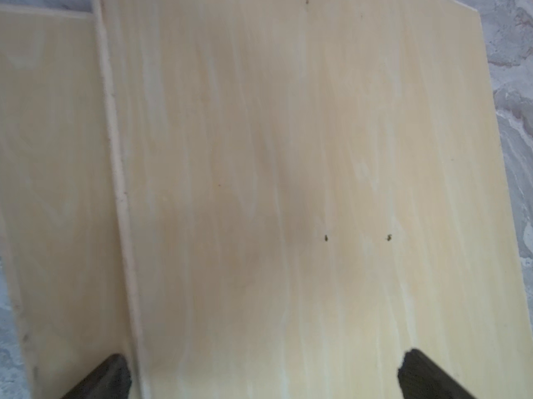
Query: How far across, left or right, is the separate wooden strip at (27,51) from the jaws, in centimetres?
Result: 8.0 cm to the left
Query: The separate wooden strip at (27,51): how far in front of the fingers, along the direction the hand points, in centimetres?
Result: About 4.3 cm
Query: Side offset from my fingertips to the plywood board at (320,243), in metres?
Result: 0.028 m to the right
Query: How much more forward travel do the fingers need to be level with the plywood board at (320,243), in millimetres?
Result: About 55 mm
